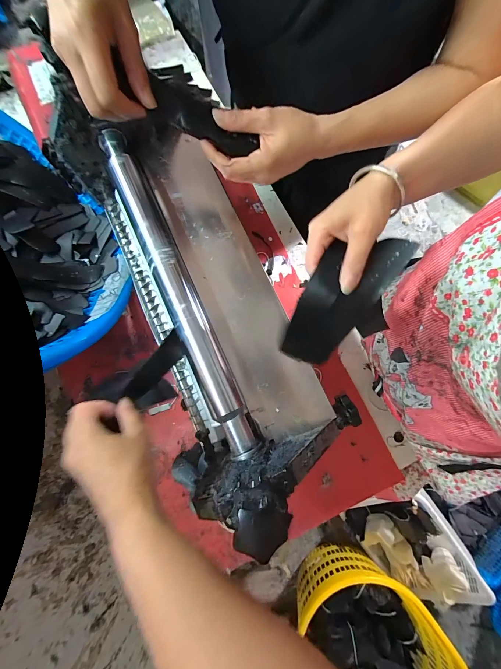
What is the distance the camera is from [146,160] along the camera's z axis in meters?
0.405

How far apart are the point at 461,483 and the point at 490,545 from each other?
120.2cm

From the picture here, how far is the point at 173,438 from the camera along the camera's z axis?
0.502m

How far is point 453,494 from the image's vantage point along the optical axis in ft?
1.460

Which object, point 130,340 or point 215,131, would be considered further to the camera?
point 130,340

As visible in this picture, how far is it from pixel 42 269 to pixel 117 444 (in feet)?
1.385

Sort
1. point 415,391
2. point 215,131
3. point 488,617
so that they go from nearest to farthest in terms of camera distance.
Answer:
point 215,131 < point 415,391 < point 488,617

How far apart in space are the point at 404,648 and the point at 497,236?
1.585m

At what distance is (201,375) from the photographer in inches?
12.17

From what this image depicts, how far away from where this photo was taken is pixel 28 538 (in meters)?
0.515

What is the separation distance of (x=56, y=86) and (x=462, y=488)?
2.673ft

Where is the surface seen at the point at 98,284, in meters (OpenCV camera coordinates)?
(-0.297, -0.097, 0.510)

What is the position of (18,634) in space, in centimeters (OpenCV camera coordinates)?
(-38.4, 49.7, 43.3)

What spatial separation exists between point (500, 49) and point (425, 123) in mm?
77

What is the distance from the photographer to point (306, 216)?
0.607 meters

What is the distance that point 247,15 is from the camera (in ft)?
1.119

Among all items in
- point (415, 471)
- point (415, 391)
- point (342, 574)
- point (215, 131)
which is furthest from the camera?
point (342, 574)

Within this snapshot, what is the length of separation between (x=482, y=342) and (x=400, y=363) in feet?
0.695

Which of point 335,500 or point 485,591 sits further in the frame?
point 485,591

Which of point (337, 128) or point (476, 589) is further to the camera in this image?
point (476, 589)

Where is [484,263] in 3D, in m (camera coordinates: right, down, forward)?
(0.175, -0.053, 0.195)

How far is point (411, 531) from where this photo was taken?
3.511 ft

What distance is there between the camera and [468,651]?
113.5 cm
